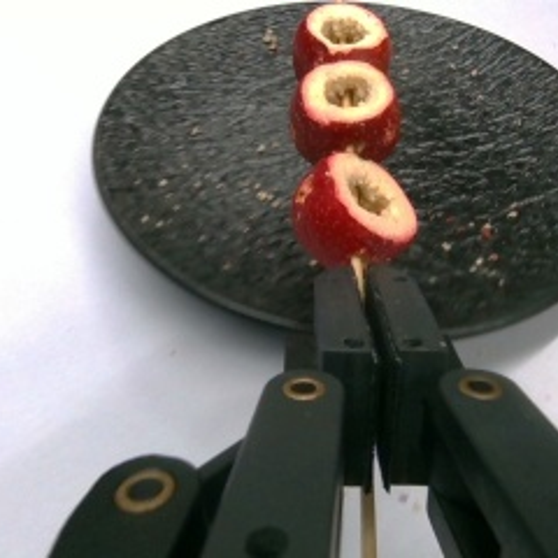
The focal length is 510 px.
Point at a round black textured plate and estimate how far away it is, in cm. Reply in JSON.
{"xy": [508, 166], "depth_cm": 21.1}
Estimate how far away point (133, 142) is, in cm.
19.5
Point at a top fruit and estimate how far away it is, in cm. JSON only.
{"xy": [342, 33], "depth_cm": 14.9}
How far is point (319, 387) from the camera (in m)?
0.070
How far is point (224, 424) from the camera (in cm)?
15.0
